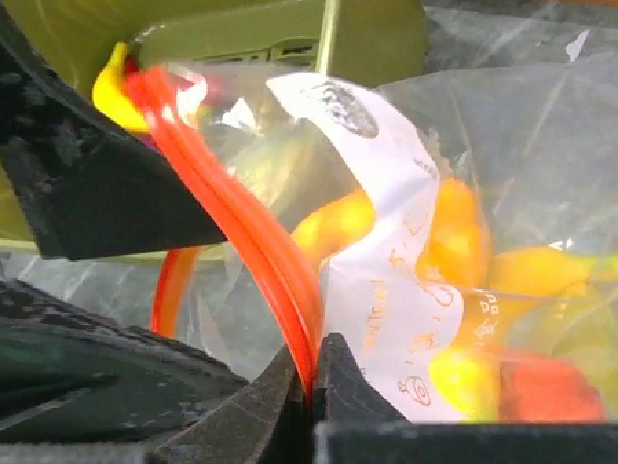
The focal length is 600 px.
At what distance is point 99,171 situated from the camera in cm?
20.9

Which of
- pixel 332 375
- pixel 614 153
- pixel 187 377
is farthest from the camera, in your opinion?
pixel 614 153

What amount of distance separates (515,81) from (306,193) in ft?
1.04

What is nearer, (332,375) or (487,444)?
(487,444)

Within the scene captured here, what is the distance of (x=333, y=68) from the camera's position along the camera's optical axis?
0.31m

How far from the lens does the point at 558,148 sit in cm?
39.8

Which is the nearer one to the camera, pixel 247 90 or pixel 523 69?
pixel 247 90

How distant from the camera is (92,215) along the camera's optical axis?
0.712ft

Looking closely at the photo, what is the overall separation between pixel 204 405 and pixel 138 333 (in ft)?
0.08

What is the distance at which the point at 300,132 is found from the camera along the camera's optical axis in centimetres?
17.1

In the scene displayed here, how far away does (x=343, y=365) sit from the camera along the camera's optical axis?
112mm

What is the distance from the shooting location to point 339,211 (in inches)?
6.54

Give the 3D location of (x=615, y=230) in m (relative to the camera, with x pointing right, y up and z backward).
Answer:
(0.195, 0.001, -0.367)

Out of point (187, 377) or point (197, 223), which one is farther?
point (197, 223)

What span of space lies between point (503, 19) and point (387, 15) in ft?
0.40

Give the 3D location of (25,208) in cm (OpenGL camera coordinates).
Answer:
(-9.9, 0.8, -21.4)

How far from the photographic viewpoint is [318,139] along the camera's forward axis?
17.2 cm

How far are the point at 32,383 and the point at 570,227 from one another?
33.6 centimetres

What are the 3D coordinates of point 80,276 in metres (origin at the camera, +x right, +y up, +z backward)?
(-0.241, -0.048, -0.642)

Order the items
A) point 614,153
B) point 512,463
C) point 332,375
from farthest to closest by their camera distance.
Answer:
1. point 614,153
2. point 332,375
3. point 512,463

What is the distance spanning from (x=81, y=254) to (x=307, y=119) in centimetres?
10.6

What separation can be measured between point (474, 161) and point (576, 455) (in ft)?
1.31

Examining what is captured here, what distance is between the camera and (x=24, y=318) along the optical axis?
122mm
